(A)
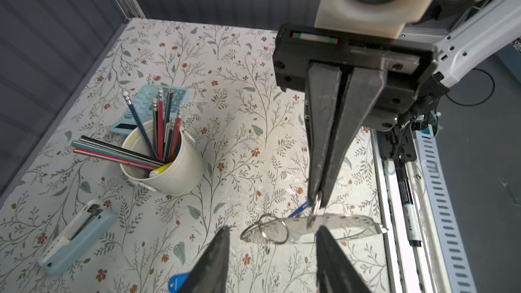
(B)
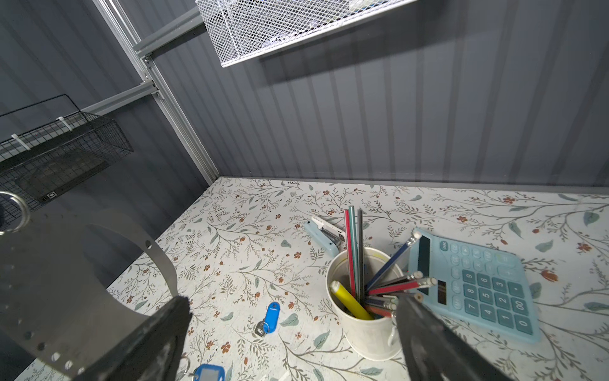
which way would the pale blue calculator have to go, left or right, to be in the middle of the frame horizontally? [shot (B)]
Left.
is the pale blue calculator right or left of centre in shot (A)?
Left.
